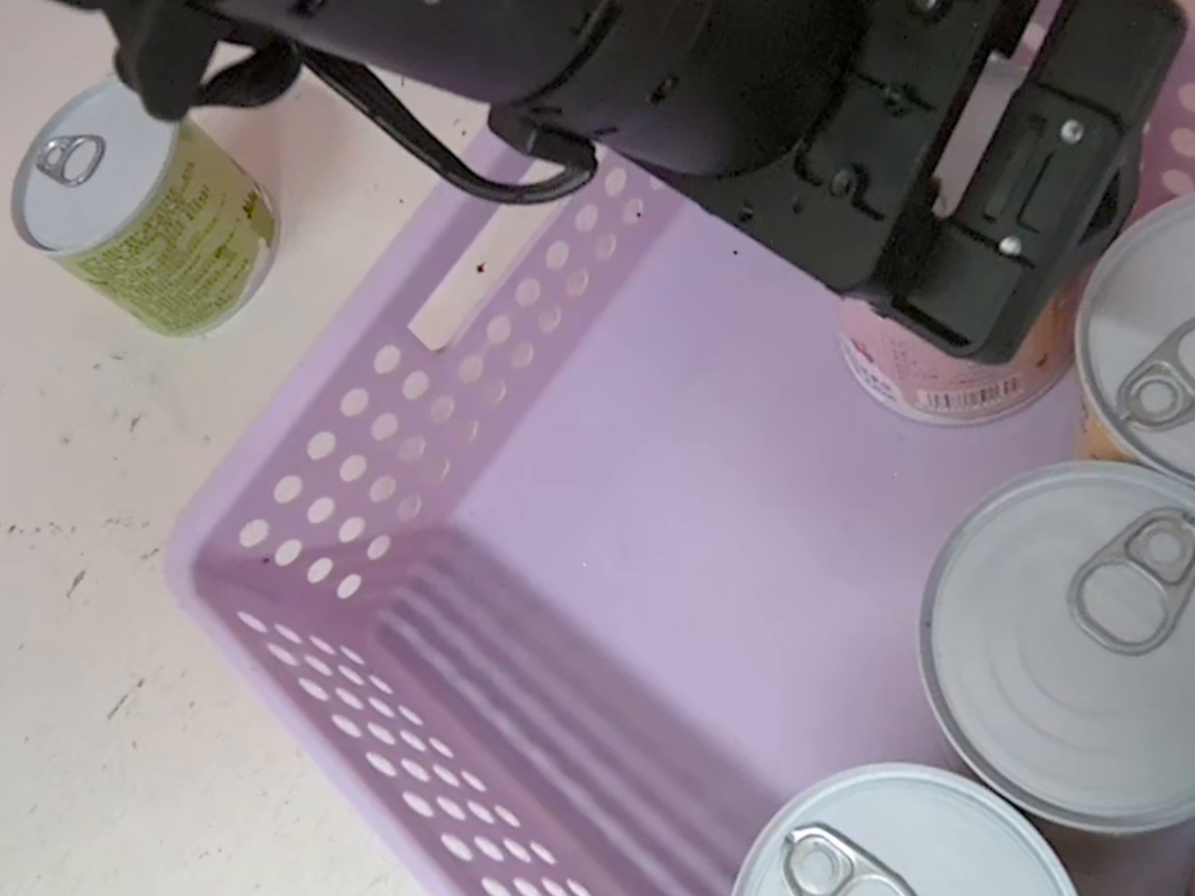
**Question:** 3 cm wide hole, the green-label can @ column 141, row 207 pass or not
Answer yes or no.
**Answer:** No

